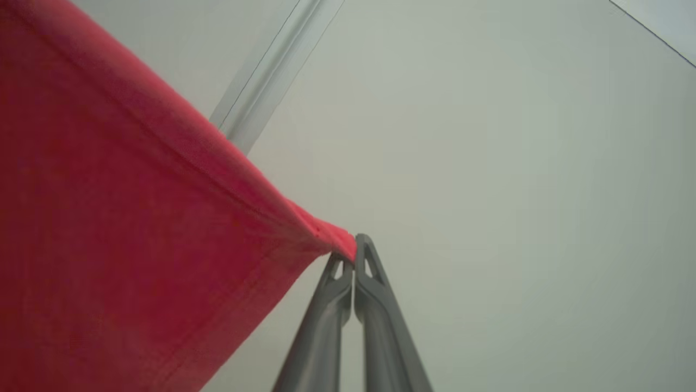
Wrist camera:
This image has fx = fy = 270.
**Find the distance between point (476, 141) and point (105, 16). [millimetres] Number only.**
564

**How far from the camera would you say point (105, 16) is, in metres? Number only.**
0.362

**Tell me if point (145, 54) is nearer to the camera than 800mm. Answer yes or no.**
Yes

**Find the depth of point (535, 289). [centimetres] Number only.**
39.7

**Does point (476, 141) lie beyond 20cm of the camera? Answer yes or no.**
Yes

